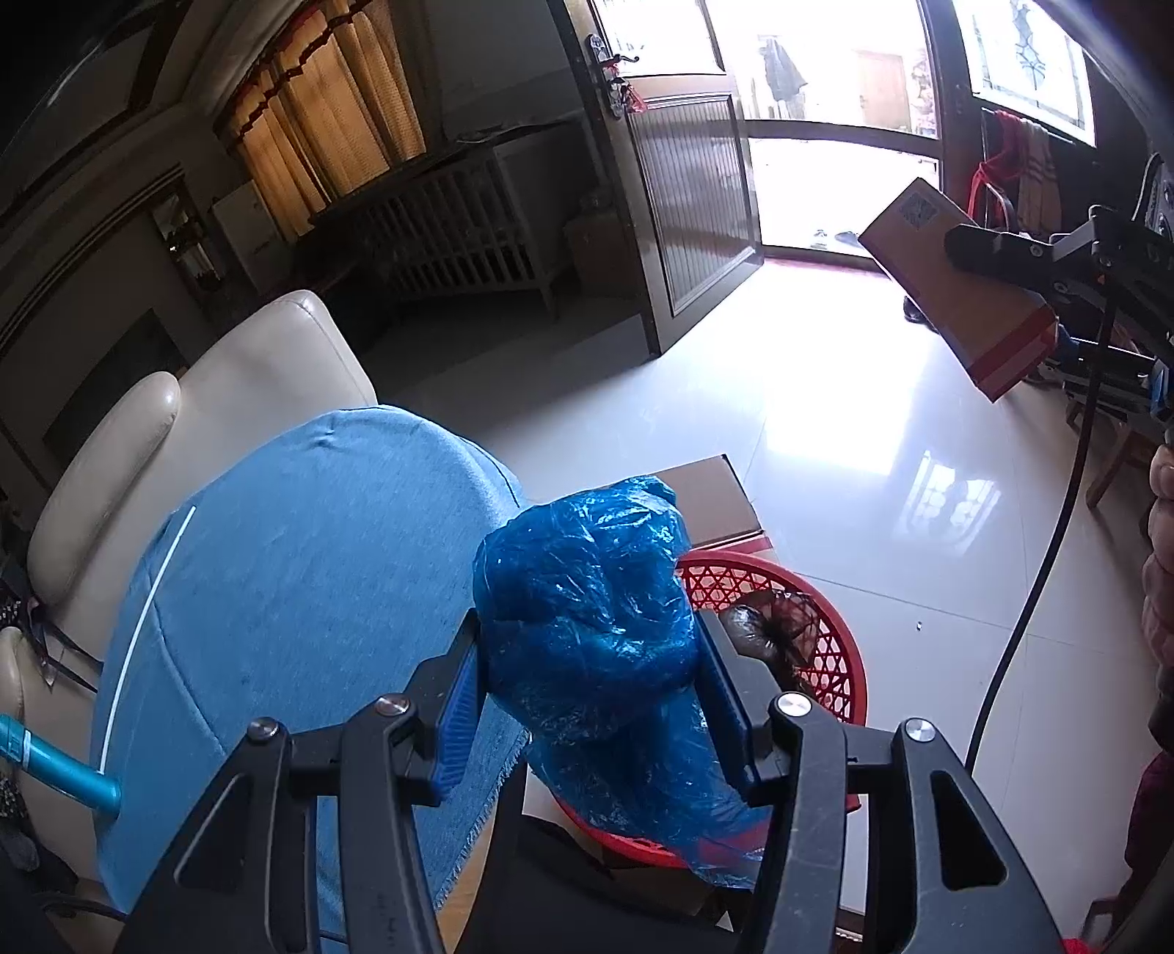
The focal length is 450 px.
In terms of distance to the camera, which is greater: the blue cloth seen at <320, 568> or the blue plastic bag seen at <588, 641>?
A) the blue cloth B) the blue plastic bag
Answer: A
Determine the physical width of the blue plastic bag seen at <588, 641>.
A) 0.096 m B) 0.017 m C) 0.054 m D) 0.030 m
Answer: C
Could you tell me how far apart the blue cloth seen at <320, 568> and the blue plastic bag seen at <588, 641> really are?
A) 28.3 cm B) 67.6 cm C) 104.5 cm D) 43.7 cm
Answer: D
